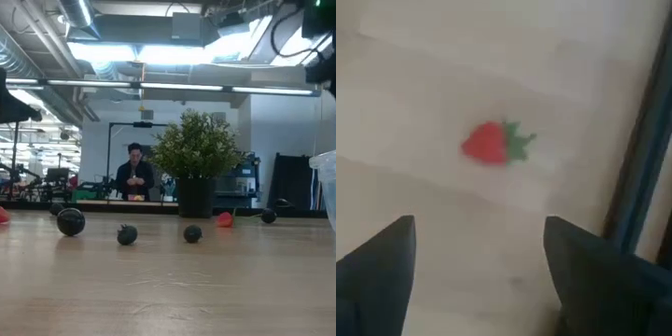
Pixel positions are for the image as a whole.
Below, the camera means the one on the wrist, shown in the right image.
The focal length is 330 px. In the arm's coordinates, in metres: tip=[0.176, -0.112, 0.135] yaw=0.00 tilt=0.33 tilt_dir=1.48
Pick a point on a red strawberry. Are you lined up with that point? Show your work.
Red strawberry: at (493, 144)
Where the gripper would land: (463, 193)
Error right in the picture ≈ 0.024 m
Error up in the picture ≈ 0.039 m
Picture right, in the arm's axes = (cos(yaw), sin(yaw)) = (cos(0.00), sin(0.00)) = (1.000, 0.000)
Picture up, in the arm's axes = (-sin(yaw), cos(yaw)) = (0.000, 1.000)
Move = error right * picture right + error up * picture up = 0.024 * (1.000, 0.000) + 0.039 * (0.000, 1.000) = (0.024, 0.039) m
Target = tip + move = (0.176, -0.112) + (0.024, 0.039) = (0.200, -0.073) m
Length of the move = sqrt(0.024^2 + 0.039^2) = 0.046 m
Lined up (within 0.02 m)? 0.046 >= 0.02, so no
